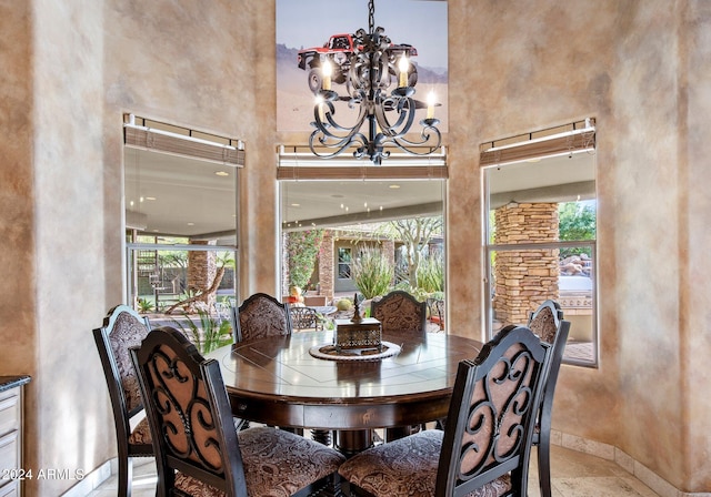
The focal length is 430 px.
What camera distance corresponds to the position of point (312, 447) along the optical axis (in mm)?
1863

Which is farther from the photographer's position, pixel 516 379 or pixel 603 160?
pixel 603 160

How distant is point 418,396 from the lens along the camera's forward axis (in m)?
1.64

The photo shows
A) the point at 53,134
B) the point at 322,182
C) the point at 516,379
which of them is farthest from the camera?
the point at 322,182

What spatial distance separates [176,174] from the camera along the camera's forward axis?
11.1 feet

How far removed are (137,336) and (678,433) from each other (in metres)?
2.98

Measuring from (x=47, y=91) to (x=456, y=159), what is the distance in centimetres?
287

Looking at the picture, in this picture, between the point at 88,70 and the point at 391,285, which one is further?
the point at 391,285

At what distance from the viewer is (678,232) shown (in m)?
2.37

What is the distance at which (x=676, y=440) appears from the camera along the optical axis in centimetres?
239

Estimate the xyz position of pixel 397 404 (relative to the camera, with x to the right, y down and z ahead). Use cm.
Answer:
(16, 58, 162)

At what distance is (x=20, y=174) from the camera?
7.16 ft

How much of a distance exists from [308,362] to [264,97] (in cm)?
249

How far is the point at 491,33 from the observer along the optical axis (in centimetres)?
356

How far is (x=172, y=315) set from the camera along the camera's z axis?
11.1ft

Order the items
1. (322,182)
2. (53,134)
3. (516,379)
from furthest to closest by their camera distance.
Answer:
(322,182) → (53,134) → (516,379)

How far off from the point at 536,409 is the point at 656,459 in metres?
1.54

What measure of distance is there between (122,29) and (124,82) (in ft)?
1.17

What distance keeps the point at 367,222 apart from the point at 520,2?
217cm

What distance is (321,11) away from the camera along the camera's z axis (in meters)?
3.76

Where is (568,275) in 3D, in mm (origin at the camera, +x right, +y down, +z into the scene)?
(1636, 209, 3322)

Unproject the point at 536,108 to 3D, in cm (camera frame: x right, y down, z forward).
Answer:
(137, -107, 328)

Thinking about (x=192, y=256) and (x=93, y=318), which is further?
(x=192, y=256)
